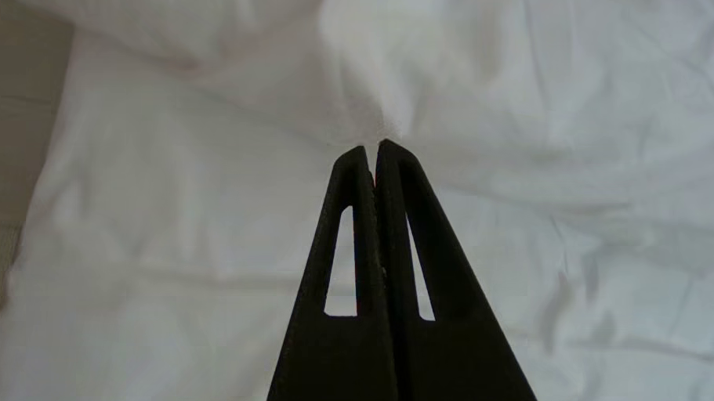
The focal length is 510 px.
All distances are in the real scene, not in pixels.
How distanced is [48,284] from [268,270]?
10.0 centimetres

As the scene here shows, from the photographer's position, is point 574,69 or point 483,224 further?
point 483,224

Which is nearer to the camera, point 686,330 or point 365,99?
point 365,99

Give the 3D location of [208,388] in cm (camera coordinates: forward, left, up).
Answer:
(21.5, 6.3, -8.0)

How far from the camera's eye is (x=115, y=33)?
24.0cm

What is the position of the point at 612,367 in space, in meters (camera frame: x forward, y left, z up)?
(0.292, -0.140, -0.092)

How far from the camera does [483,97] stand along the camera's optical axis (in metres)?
0.213

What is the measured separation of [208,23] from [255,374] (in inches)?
5.97

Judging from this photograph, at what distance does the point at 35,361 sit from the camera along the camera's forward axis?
216mm

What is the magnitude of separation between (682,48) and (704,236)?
12.4 cm

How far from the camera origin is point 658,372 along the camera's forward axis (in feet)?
1.005

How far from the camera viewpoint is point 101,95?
0.832 feet

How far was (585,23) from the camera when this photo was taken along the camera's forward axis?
219 millimetres

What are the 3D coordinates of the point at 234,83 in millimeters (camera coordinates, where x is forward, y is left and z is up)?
(223, 54, 52)

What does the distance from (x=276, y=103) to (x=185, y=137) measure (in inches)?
2.07

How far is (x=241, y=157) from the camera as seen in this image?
25.0 centimetres

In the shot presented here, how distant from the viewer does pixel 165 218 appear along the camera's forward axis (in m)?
0.233

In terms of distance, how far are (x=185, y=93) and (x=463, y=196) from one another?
162 mm

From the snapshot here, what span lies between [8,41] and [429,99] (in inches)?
31.43

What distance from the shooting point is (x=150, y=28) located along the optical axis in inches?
8.75

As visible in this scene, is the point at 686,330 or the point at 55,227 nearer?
the point at 55,227
